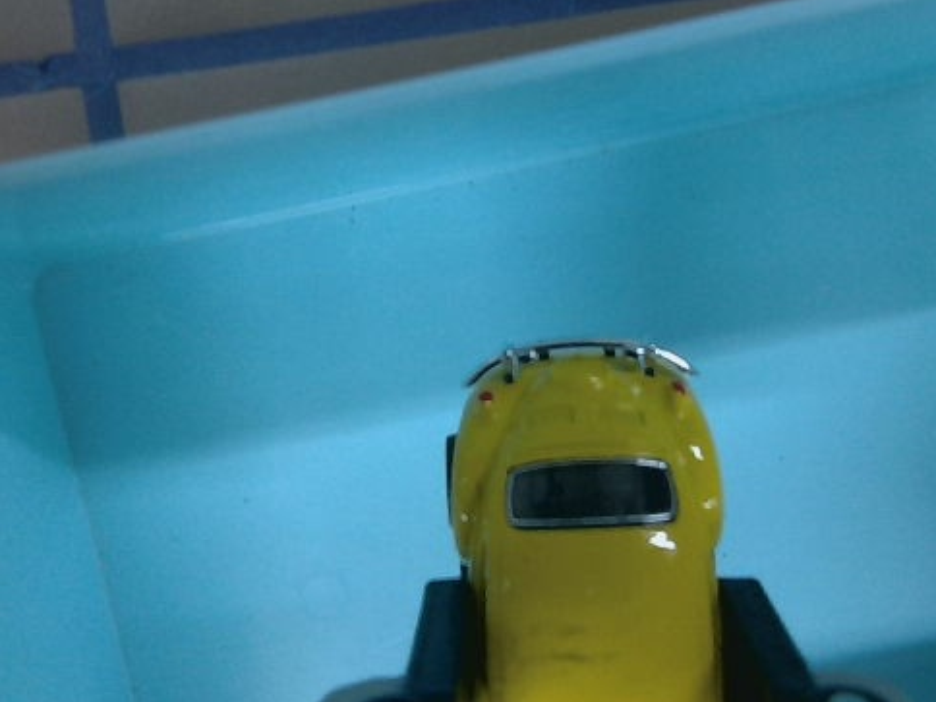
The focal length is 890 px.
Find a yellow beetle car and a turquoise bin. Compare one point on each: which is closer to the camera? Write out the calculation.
Yellow beetle car: pixel (585, 467), depth ≈ 14.6 cm
Turquoise bin: pixel (194, 345), depth ≈ 25.7 cm
Compare the depths: 14.6 < 25.7
Closer to the camera: yellow beetle car
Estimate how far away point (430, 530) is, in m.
0.261
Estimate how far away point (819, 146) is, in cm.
25.6
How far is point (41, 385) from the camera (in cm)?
25.3
